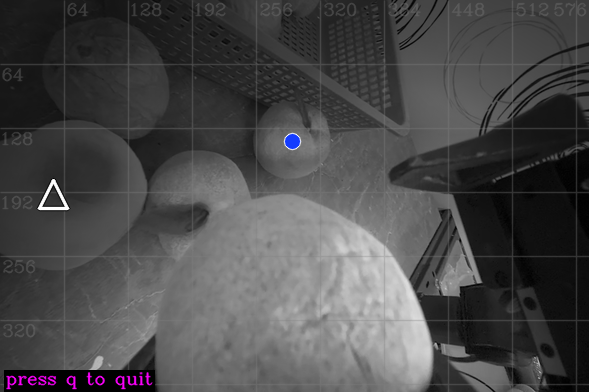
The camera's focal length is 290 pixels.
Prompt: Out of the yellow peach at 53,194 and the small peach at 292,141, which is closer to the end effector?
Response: That would be the yellow peach.

